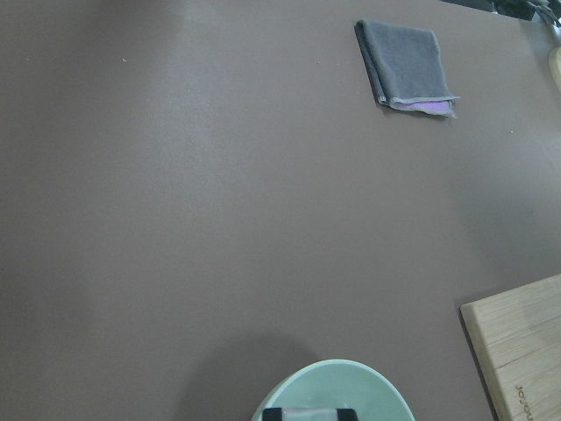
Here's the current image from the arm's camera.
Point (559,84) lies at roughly 27 inches from the camera.
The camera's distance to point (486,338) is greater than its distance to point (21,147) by 4 inches.
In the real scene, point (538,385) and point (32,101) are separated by 21 inches, point to point.
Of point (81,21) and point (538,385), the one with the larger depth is point (538,385).
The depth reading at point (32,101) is 12 inches.
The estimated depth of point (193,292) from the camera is 12 inches.
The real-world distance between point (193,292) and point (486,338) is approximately 11 inches.
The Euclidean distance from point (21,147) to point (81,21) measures 5 inches.
